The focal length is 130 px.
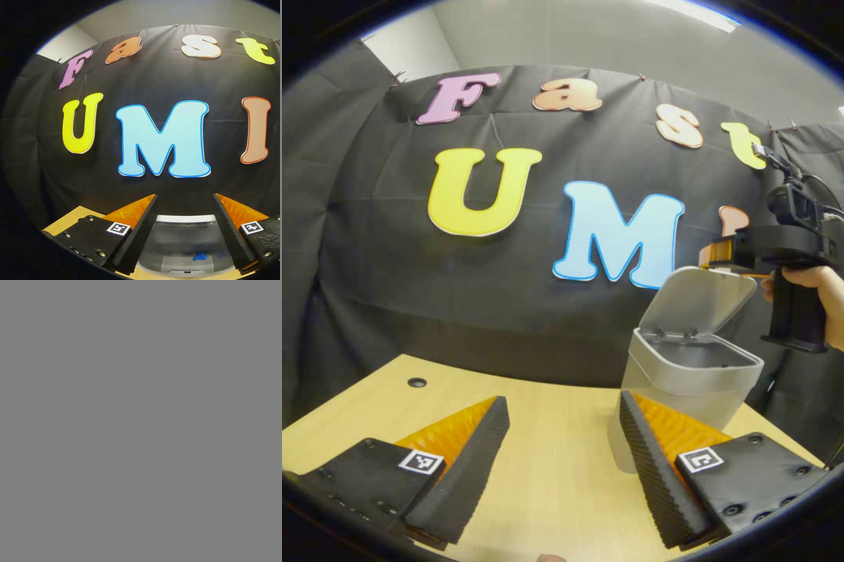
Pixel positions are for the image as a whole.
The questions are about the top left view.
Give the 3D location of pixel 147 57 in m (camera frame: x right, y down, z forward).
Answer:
(-0.009, -0.406, 0.442)

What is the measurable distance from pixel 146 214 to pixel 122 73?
1.859ft

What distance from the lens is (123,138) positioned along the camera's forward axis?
0.47m

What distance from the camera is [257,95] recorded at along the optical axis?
27.7 cm

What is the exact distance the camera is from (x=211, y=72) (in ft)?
1.13

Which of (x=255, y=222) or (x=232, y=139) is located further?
(x=232, y=139)

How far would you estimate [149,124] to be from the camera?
0.42 meters

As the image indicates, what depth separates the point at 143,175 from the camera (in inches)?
17.72

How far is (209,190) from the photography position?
37.4 centimetres

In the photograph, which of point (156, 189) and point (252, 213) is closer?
point (252, 213)

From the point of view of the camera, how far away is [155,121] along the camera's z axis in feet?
1.37

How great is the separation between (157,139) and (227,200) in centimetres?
32.3

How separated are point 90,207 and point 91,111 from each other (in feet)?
2.01

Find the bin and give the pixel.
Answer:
(183,241)

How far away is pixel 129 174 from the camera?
466mm

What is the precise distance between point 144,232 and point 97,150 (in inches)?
18.86

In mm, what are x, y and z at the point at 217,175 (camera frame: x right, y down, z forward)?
(263, 148, 358)
